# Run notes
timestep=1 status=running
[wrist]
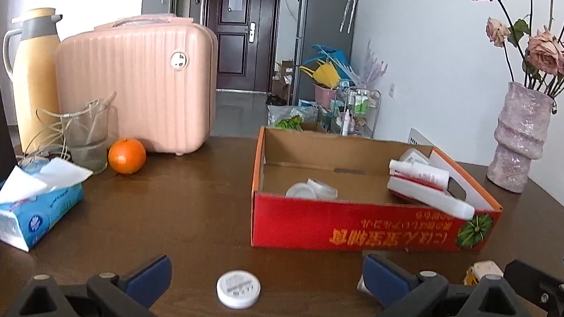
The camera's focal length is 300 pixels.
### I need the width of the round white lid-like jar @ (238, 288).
Approx. 1.6 inches.

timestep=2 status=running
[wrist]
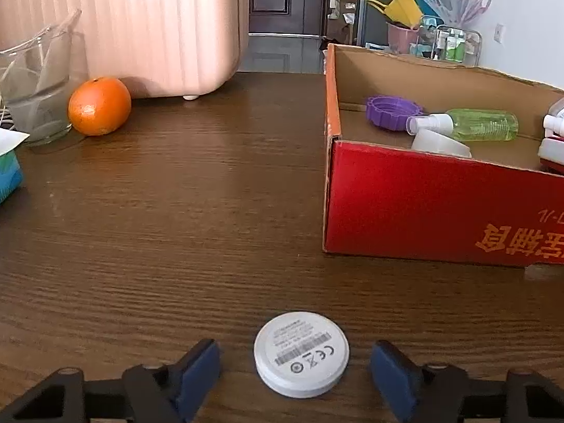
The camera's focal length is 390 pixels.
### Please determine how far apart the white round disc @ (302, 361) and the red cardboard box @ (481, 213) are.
Approx. 4.7 inches.

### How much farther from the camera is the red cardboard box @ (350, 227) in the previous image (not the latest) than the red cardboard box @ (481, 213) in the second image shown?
5.1 inches.

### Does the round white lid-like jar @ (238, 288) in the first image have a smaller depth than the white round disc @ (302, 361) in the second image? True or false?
False.

